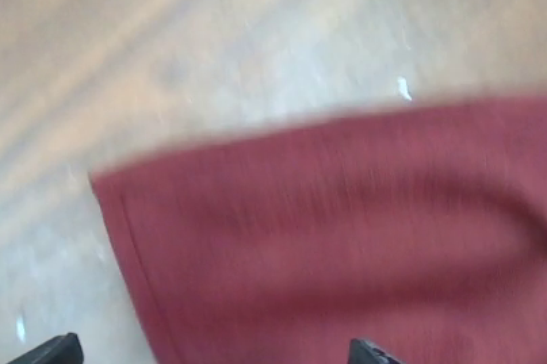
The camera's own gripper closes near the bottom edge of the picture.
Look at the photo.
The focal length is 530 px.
Estimate the distance between the fingertips and the cloth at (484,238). Measure in inches. -> Around 5.8 inches, I'd say.
